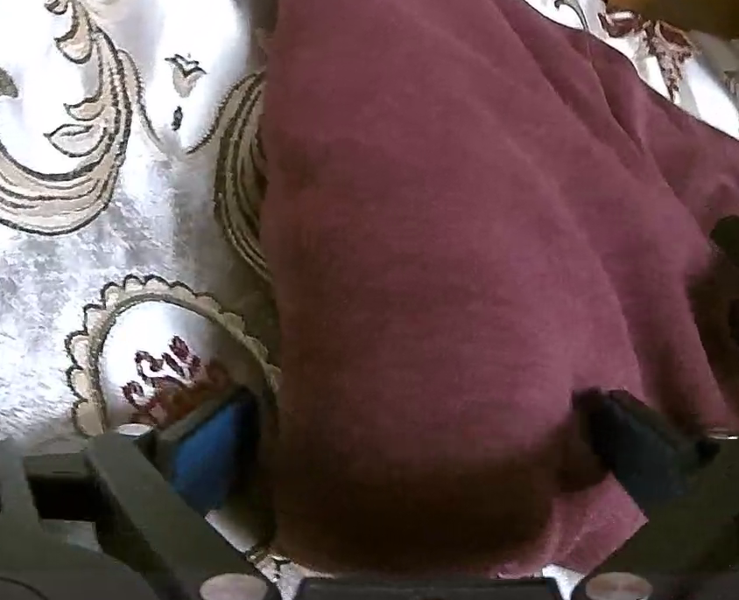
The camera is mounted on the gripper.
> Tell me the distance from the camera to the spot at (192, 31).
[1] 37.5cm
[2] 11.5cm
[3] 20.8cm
3
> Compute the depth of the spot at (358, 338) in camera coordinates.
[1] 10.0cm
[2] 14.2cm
2
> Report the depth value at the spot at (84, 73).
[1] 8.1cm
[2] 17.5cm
2
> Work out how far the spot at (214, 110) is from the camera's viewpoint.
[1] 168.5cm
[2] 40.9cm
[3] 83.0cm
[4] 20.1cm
4
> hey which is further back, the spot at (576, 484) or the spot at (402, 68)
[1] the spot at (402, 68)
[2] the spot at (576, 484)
1
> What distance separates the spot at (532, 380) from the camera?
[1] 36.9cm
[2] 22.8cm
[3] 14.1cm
3
